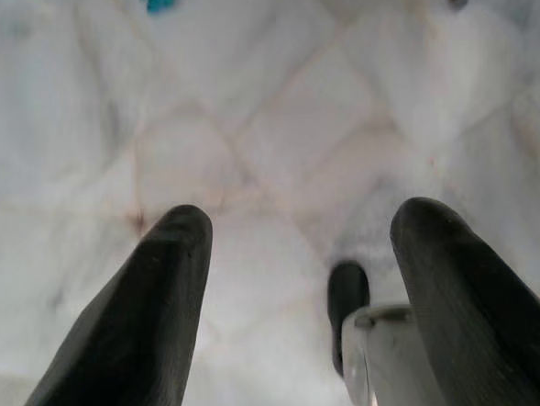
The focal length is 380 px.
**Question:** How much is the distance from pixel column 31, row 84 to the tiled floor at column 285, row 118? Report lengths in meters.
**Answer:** 0.515 m

